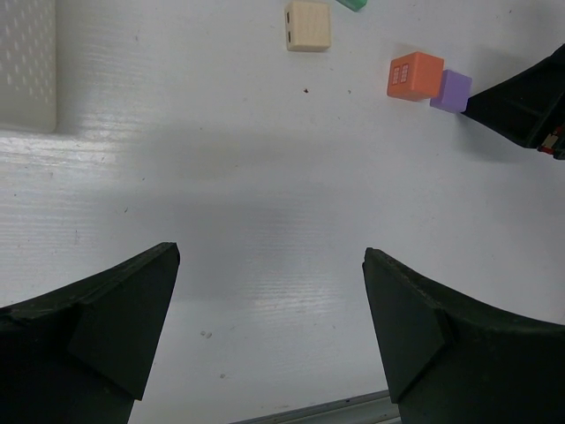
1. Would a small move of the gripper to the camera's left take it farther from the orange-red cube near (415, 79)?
yes
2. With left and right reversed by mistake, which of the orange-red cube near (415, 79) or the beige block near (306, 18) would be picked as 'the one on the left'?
the orange-red cube
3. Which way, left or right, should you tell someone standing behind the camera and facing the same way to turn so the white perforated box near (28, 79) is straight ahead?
left
